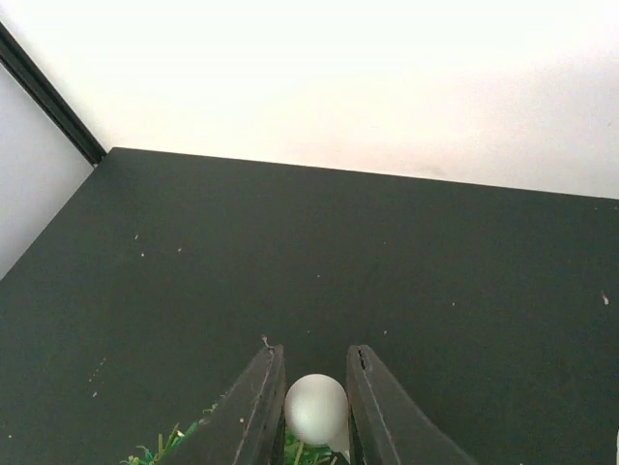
As seen in the photo, which lies farther from the camera: the point at (102, 156) or the point at (43, 108)?
point at (102, 156)
